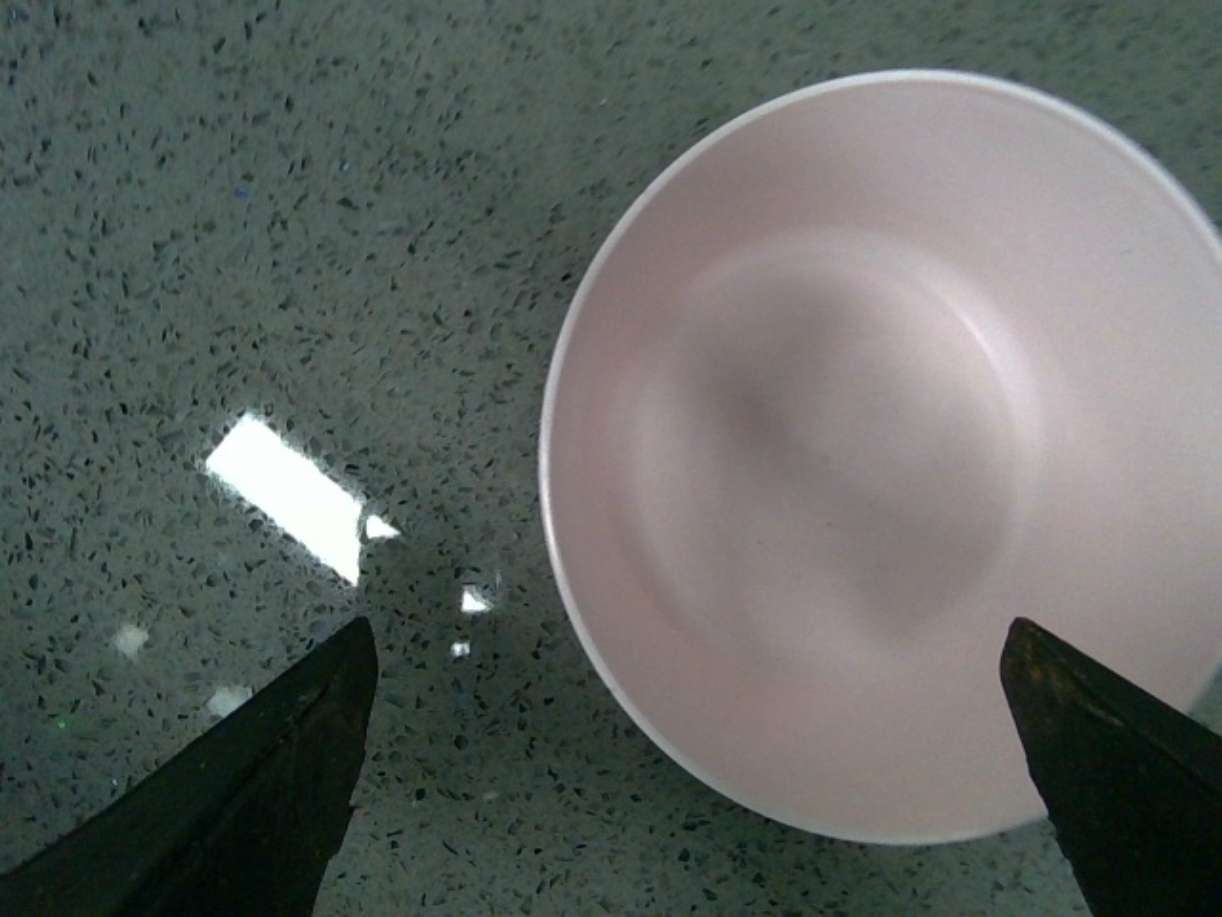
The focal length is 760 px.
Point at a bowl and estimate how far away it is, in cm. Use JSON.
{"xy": [884, 396], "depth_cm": 16.3}
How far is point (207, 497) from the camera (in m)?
0.149
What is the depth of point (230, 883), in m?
0.069
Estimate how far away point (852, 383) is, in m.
0.162
